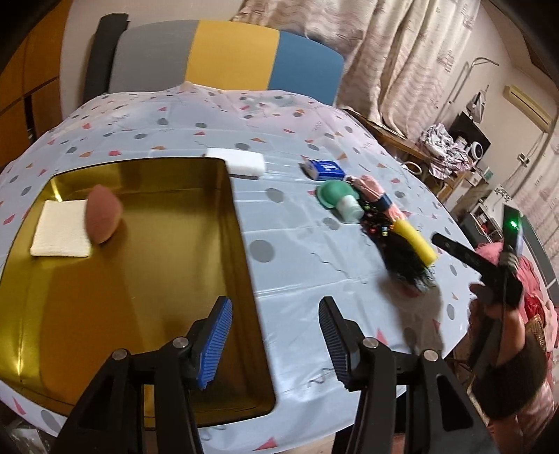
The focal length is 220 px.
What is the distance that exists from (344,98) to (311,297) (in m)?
1.364

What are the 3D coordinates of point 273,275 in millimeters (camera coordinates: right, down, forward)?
(-1, 34, 237)

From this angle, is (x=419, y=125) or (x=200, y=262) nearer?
(x=200, y=262)

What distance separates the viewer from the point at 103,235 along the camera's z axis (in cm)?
17.5

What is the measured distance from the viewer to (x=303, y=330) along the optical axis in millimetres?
204

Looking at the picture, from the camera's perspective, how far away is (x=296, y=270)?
250 millimetres

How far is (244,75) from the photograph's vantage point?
0.737m

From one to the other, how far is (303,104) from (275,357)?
0.798 metres

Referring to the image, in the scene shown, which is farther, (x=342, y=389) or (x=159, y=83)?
(x=159, y=83)

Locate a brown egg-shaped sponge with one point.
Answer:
(102, 218)

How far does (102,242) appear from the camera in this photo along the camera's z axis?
19.4 cm

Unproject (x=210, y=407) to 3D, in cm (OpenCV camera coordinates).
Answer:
(-5.3, 13.6, 13.4)

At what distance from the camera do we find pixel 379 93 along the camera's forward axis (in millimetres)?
950

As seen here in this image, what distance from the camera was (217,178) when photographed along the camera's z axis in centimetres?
27.6

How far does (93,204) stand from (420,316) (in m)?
0.452

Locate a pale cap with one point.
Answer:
(341,201)

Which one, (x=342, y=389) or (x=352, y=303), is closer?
(x=342, y=389)

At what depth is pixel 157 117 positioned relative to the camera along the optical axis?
1.397ft

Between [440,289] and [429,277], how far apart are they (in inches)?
1.64
